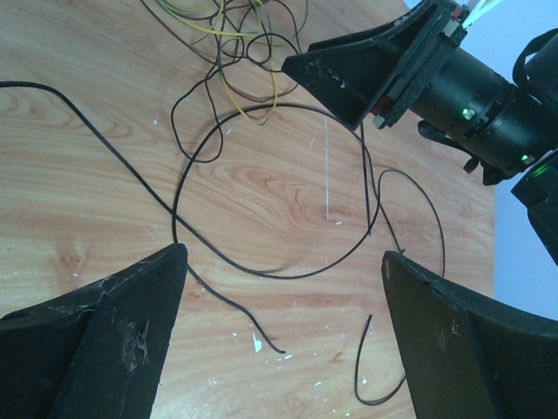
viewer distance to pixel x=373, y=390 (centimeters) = 42.1
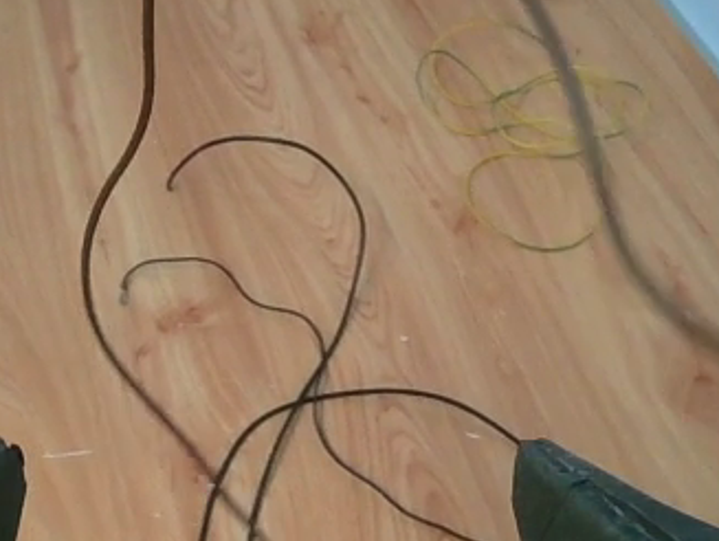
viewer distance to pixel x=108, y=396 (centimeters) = 41.1
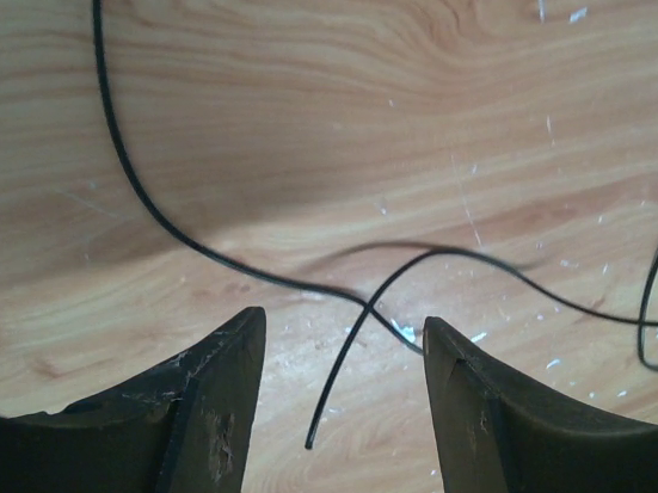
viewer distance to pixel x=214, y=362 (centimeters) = 9.8
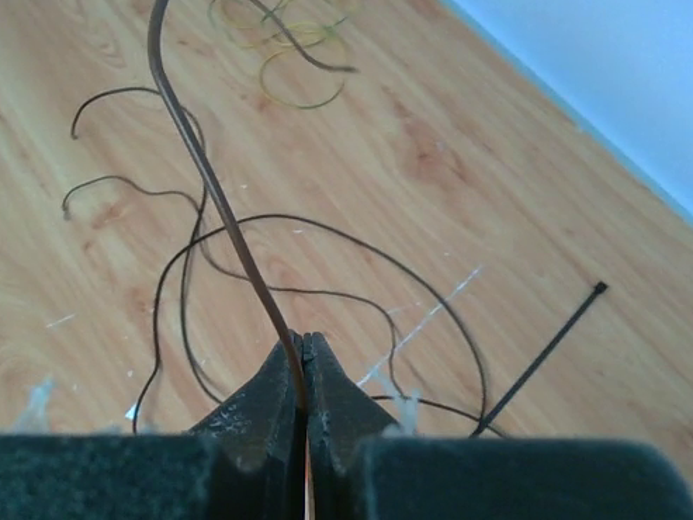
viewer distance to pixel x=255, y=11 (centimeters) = 57.6
